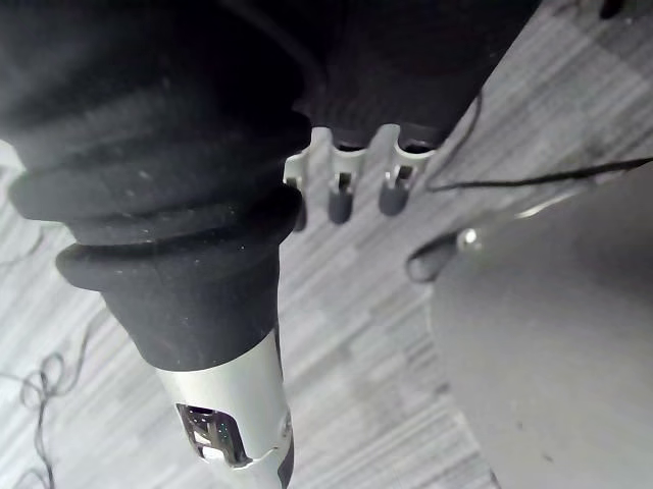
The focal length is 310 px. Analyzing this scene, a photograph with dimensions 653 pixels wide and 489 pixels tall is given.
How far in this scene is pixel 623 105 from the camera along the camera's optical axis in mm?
493

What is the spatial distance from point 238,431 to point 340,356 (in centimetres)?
50.6

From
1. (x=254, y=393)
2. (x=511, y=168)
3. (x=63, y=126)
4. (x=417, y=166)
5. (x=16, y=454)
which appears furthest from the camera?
(x=16, y=454)

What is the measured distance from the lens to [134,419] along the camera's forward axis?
29.63 inches

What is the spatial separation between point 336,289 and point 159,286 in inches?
21.46

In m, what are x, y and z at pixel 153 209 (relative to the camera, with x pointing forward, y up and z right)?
(0.065, 0.010, -0.035)

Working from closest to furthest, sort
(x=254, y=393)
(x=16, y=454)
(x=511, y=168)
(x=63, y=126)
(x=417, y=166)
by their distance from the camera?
1. (x=63, y=126)
2. (x=254, y=393)
3. (x=417, y=166)
4. (x=511, y=168)
5. (x=16, y=454)

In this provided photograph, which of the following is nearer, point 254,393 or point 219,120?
point 219,120

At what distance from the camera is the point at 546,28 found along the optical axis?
1.748 ft

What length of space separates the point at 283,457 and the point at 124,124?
23.6 centimetres

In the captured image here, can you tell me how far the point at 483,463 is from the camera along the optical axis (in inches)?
20.18

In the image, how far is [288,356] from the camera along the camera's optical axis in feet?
2.114

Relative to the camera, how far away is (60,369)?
84.3cm

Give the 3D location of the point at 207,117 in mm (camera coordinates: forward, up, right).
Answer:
(75, 34, -27)

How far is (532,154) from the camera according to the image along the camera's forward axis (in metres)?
0.532

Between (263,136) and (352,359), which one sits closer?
(263,136)

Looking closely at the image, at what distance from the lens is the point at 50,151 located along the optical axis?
60 millimetres

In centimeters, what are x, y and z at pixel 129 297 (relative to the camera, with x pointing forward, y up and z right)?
(7.4, -1.0, -4.5)

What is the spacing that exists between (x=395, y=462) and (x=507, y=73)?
73.2 centimetres

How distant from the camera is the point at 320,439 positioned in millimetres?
607

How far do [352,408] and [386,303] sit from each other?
0.213 m

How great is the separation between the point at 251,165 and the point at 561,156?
63.9cm

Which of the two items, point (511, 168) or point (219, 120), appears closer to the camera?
point (219, 120)
